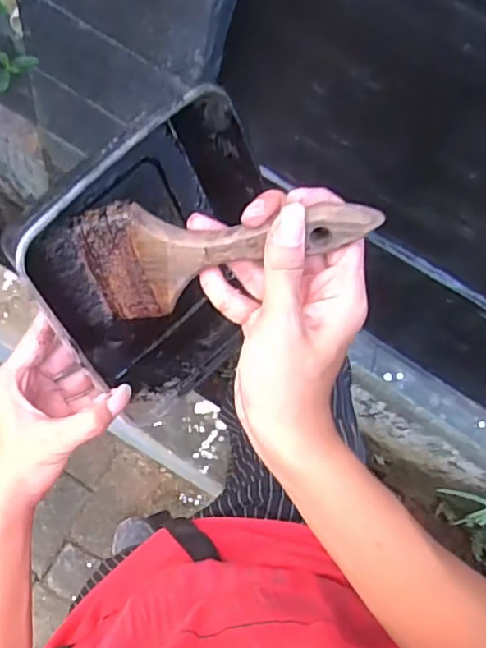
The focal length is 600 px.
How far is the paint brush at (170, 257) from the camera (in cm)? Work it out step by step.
Opposite edges: (73, 223), (382, 223)
Actual size across the view ≈ 16.8 cm
Size in pixels = 382 − 73 = 309 px
Depth = focal length × actual size ÷ size in pixels = 600 × 16.8 ÷ 309 = 32.6 cm
